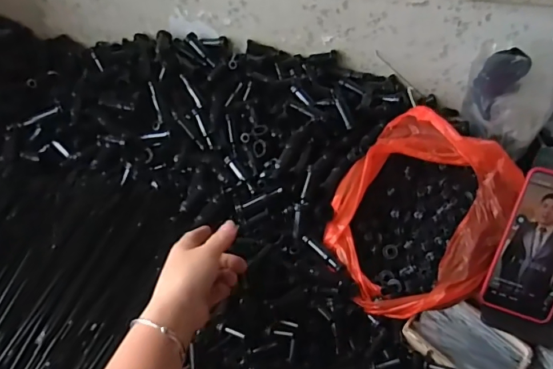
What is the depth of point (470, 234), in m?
0.47
